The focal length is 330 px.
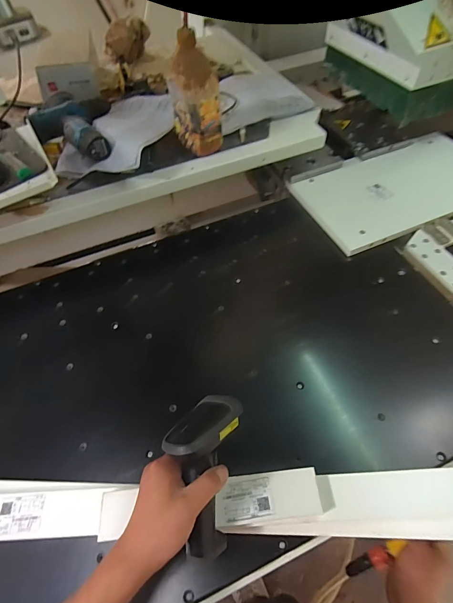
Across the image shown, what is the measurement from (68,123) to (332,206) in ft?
1.874

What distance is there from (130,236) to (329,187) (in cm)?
83.4

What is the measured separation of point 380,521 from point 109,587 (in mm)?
310

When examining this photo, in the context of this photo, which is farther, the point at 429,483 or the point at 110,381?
the point at 110,381

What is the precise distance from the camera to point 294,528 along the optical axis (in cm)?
40.1

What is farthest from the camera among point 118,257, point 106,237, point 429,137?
point 106,237

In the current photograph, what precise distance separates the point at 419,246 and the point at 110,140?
25.34 inches

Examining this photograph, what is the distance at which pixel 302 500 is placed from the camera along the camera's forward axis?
0.397 metres

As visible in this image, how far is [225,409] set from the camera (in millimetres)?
394

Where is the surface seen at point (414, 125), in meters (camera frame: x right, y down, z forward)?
(0.757, -0.711, 1.339)

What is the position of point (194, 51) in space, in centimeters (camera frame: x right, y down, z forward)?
(-5.2, -41.2, 54.7)

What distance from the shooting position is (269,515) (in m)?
0.392

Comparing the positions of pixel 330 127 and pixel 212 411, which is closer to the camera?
pixel 212 411

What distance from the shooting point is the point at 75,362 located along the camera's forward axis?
57.9 centimetres

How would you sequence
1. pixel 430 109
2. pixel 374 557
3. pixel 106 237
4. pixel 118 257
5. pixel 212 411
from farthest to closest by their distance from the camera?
pixel 106 237 > pixel 430 109 > pixel 118 257 > pixel 374 557 > pixel 212 411

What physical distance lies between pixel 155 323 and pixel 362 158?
2.156 ft

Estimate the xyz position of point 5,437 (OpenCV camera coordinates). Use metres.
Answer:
(-0.346, 0.213, 0.521)

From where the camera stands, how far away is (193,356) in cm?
61.6

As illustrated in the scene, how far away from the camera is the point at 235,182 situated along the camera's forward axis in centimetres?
105.0

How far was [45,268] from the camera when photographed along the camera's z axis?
118.9 cm

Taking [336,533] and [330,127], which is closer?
[336,533]

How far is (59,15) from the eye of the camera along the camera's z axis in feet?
5.722

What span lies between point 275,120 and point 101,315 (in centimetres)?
56.4
